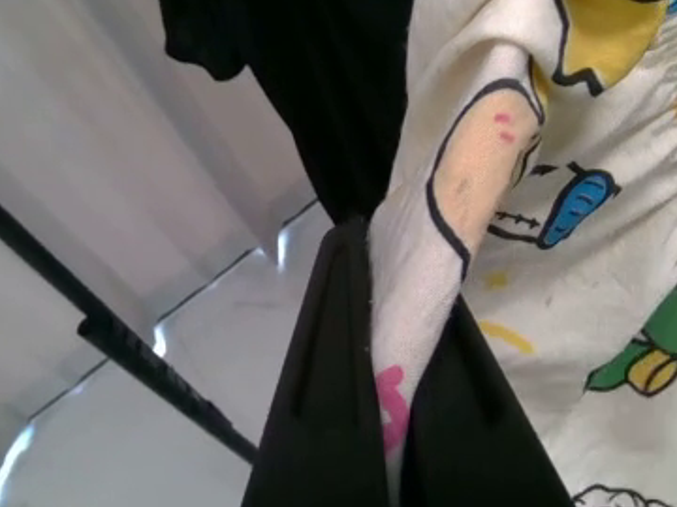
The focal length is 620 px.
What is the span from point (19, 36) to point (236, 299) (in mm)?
801

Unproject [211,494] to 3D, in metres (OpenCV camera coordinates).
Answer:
(-0.265, 0.505, 1.264)

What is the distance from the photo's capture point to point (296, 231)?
5.463 feet

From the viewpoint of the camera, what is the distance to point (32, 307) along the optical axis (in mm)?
1416

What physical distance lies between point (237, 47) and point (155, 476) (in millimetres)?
1016

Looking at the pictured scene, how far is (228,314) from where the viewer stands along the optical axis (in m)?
1.573

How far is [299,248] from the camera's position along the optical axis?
1.614 m

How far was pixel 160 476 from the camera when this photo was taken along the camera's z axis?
4.375 ft

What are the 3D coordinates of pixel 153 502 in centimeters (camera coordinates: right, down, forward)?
(-39.9, 53.8, 130.0)

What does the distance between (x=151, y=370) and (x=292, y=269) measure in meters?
0.929

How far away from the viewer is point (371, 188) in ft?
2.481

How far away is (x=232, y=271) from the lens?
1.660 m

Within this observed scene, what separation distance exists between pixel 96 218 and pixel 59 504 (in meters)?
0.662

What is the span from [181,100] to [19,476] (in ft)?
3.262

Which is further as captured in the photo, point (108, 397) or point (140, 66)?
point (108, 397)

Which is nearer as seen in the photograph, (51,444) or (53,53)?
(53,53)

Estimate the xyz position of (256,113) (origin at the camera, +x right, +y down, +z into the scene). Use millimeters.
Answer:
(-192, -328, 1433)

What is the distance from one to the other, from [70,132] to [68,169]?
0.309 ft

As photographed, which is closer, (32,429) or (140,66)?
(140,66)

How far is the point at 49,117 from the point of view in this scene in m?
1.169

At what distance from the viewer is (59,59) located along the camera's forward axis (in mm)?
1095
